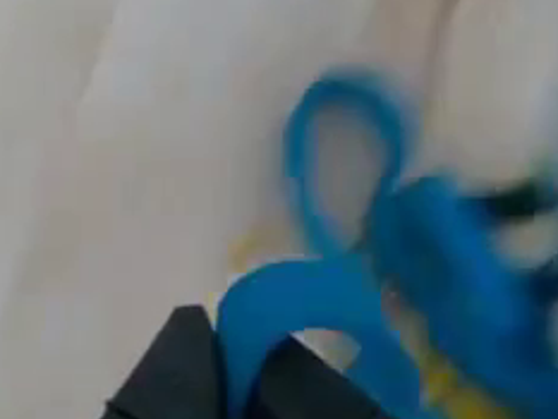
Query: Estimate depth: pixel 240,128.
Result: About 27.0 cm
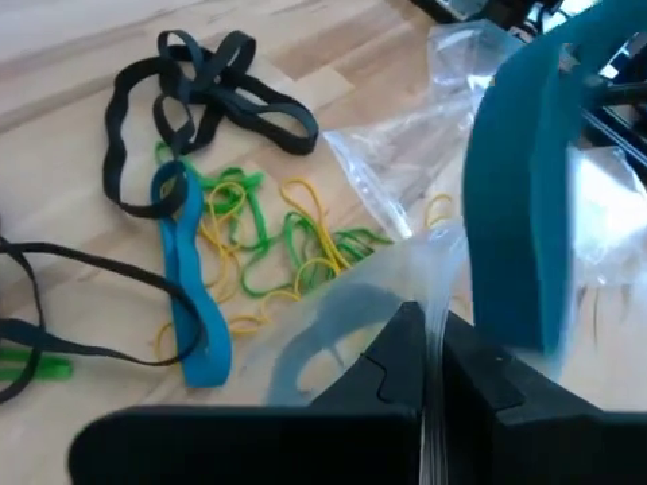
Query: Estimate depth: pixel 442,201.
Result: About 41.7 cm
